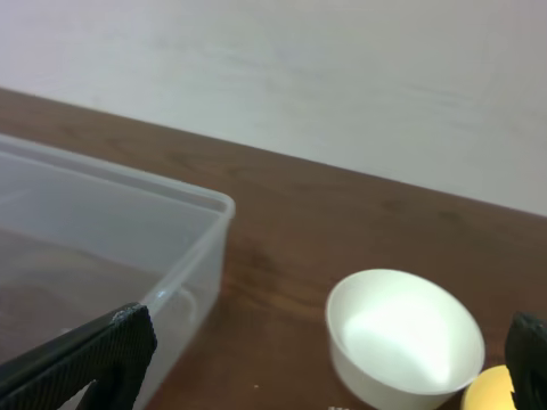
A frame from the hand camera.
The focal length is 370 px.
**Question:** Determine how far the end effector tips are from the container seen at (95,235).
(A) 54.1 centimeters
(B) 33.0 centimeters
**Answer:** B

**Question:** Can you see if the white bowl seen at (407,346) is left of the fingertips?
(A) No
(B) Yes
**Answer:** A

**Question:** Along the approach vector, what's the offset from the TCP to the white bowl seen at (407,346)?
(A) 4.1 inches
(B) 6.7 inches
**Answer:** B

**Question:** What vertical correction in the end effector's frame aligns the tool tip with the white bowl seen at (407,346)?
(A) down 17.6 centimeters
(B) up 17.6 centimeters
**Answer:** A

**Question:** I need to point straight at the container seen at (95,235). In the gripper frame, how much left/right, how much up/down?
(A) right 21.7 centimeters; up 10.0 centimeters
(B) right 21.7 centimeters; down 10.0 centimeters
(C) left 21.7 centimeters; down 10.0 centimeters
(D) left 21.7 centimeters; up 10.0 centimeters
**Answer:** C

